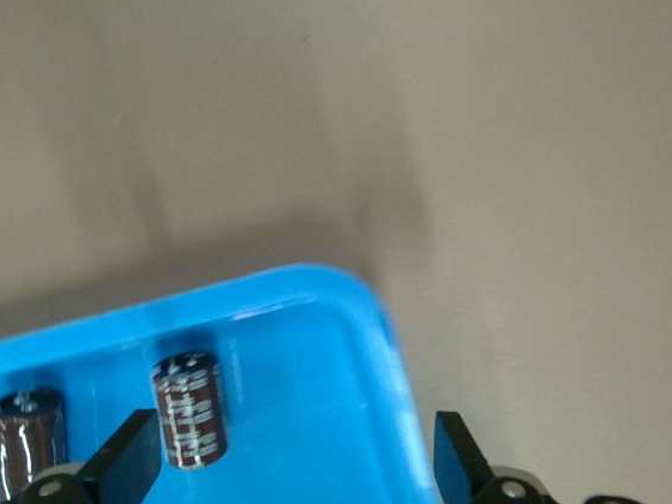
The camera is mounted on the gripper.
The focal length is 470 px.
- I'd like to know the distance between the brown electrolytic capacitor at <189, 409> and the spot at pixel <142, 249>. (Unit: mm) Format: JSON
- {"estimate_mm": 78}
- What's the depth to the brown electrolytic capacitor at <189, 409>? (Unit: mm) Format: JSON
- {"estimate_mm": 200}
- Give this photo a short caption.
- Capacitors in a blue tray
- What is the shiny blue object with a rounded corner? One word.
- Tray
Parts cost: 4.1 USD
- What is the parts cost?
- The parts cost is 4.1 USD.
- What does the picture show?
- Two dark brown cylindrical capacitors sit in a blue plastic tray on a beige surface, with black gripper fingers at the bottom edge.
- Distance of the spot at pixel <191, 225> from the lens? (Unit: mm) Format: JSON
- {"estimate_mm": 215}
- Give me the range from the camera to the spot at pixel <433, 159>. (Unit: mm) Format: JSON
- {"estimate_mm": 206}
